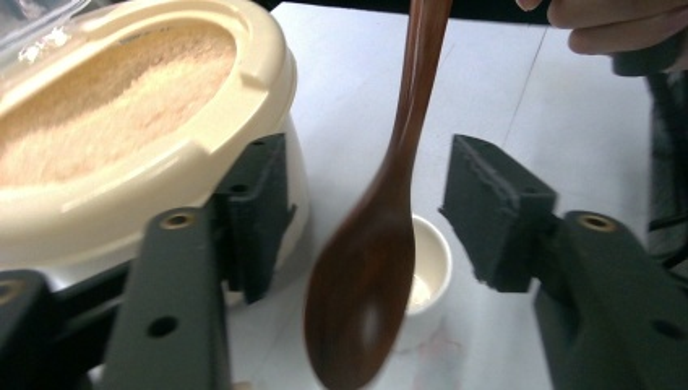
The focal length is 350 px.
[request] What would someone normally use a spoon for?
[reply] A spoon is normally used for scooping, stirring or eating food.
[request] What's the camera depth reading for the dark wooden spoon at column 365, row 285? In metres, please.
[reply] 0.115 meters.
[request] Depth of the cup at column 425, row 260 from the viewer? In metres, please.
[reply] 0.218 meters.
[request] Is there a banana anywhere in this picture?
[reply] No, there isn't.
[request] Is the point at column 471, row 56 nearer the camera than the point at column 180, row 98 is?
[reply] No.
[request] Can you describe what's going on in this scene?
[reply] A brown wooden spoon is held between the dark jaws of a gripper, above a light-coloured surface. To the left is a cream-coloured container filled with a pale tan, grainy material, and a small white cup sits behind the spoon. Part of a person's hand is visible in the top right corner.
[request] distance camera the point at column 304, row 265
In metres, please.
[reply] 0.268 meters.
